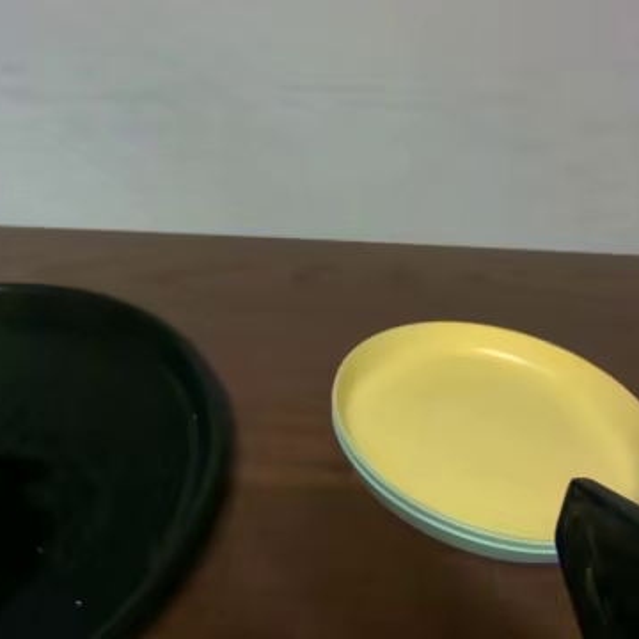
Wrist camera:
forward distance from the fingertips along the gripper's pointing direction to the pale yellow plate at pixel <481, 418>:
9.2 inches
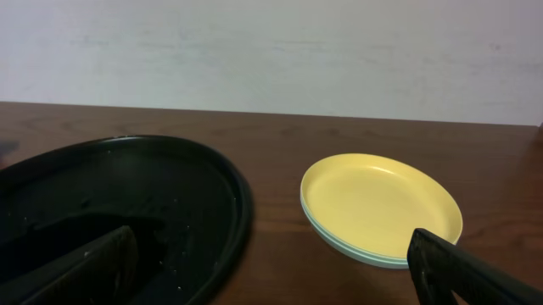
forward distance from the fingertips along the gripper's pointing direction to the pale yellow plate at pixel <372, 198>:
9.3 inches
